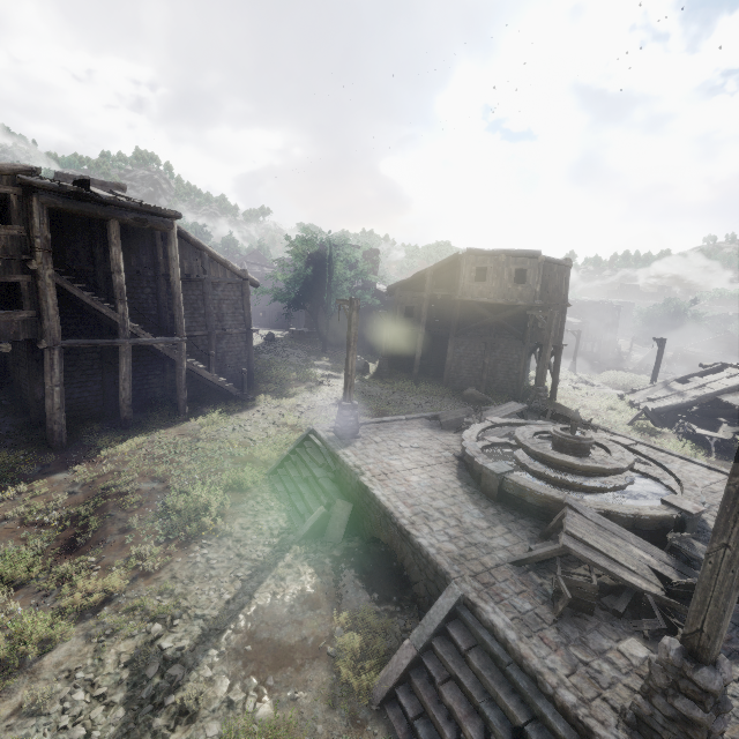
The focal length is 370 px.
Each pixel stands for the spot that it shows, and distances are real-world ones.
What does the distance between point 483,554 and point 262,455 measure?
9501 mm

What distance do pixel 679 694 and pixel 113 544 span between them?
11261mm

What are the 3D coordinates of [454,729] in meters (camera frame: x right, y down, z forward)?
(1.23, 5.23, 5.37)

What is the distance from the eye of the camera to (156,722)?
5578 mm

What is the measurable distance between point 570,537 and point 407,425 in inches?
315

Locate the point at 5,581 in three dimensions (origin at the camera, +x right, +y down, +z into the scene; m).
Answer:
(-8.46, 4.92, 8.58)

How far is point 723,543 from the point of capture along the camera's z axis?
400cm

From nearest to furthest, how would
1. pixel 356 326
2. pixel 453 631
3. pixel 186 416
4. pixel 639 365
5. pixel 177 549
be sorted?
pixel 453 631 < pixel 177 549 < pixel 356 326 < pixel 186 416 < pixel 639 365

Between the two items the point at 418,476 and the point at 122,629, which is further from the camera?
the point at 418,476

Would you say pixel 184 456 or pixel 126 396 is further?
pixel 126 396

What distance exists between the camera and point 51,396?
44.8ft

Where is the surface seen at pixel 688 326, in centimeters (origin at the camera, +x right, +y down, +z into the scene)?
(5881, -798, 6806)

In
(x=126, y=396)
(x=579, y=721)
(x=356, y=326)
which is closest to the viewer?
(x=579, y=721)

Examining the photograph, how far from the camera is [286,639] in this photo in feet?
23.2

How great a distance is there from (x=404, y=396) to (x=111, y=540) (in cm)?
1747

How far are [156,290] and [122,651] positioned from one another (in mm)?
15714

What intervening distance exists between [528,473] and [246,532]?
781 centimetres

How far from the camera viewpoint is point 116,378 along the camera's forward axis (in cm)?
1725

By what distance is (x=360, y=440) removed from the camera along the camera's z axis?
12797 millimetres

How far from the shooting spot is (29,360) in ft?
48.4

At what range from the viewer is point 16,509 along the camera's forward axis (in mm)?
10766

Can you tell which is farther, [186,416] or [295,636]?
[186,416]

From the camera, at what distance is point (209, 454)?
1412 centimetres
